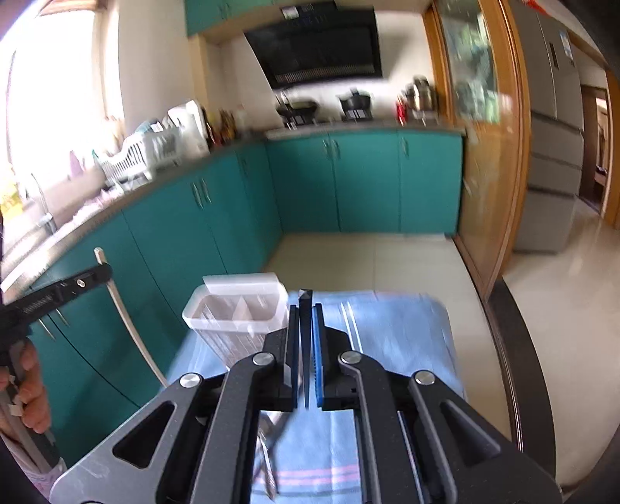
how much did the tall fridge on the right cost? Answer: Can't tell its price from a photo.
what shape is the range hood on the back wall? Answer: It's roughly rectangular, with a wide flat front.
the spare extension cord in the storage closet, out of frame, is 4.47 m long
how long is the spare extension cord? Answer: 4.47 m
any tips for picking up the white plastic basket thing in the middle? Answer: grip gently by the rim
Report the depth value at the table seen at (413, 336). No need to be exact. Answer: The table seen at (413, 336) sits about 0.4 metres away.
